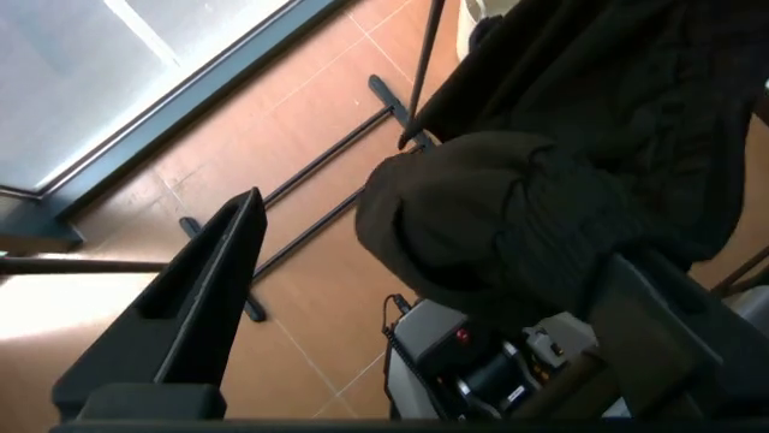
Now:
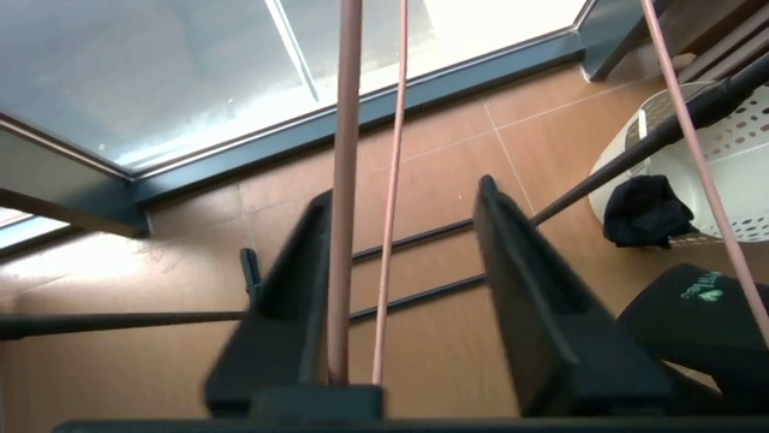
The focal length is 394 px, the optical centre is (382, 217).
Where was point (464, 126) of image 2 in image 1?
[338, 40]
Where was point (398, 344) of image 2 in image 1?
[350, 243]
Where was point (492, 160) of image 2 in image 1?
[372, 61]
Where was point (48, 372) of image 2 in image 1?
[40, 404]
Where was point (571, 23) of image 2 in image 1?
out of view
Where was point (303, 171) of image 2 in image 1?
[208, 130]
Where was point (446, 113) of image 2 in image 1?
[318, 34]
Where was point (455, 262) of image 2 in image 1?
[373, 159]
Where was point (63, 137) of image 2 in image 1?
out of view
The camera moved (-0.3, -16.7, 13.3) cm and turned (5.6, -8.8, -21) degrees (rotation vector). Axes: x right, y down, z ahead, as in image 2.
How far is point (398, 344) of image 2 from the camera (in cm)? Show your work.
Same point in image 1: (350, 243)
Lens distortion: small
Without the rotation = (350, 243) rotated by (-5.6, 8.8, 21) degrees = (395, 279)
Parallax in y = 279 − 344 = -65 px
Pixels from centre = 279 − 217 = 62 px
Depth = (focal length × move down − pixels from centre × move ahead) ÷ parallax = (394 × (-16.7) − 62 × 13.3) ÷ (-65) = (-6579.8 − 824.6) ÷ (-65) = -7404.4 ÷ (-65) = 113.9 cm
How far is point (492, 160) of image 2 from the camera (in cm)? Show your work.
Same point in image 1: (372, 61)
Lens distortion: small
Without the rotation = (372, 61) rotated by (-5.6, 8.8, 21) degrees = (480, 118)
Parallax in y = 118 − 160 = -42 px
Pixels from centre = 118 − 217 = -99 px
Depth = (focal length × move down − pixels from centre × move ahead) ÷ parallax = (394 × (-16.7) − (-99) × 13.3) ÷ (-42) = (-6579.8 − (-1316.7)) ÷ (-42) = -5263.1 ÷ (-42) = 125.3 cm
